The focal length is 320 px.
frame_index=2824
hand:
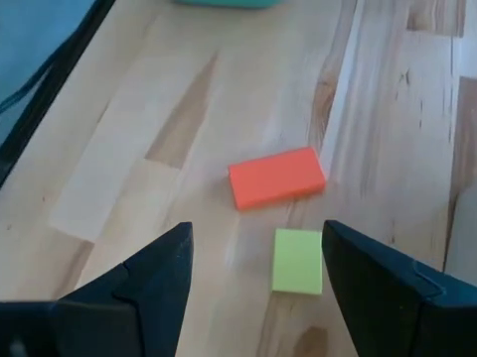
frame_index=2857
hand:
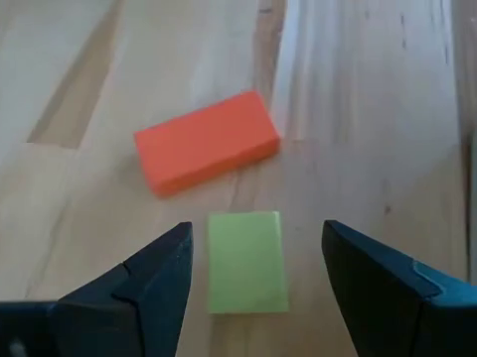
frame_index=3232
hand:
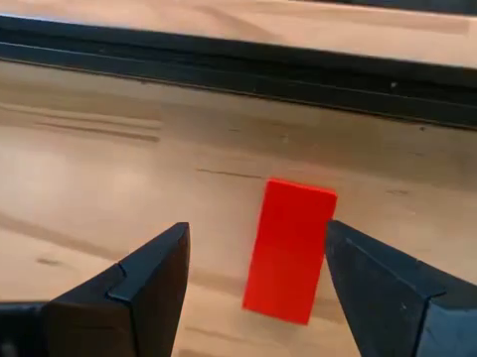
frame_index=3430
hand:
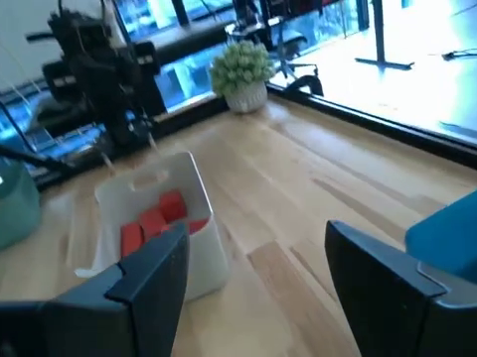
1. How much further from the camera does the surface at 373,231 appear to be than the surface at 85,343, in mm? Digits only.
295
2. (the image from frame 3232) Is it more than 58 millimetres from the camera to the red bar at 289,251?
yes
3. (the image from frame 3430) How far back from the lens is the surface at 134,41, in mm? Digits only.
551
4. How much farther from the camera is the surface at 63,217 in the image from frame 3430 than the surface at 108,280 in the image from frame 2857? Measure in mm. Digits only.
495
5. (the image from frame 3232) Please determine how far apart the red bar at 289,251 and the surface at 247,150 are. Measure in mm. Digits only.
51
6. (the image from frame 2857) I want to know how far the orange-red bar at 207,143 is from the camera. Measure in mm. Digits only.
141
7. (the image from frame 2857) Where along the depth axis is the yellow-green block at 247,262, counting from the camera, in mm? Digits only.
119
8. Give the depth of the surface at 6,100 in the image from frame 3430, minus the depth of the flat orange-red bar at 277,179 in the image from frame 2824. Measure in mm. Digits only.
2969
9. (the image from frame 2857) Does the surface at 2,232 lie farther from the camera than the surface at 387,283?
yes
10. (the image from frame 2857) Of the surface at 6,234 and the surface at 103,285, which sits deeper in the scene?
surface at 6,234
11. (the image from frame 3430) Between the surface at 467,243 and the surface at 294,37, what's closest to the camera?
surface at 467,243
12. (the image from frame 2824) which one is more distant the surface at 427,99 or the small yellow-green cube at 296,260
surface at 427,99
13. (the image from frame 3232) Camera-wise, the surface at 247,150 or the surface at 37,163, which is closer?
surface at 247,150
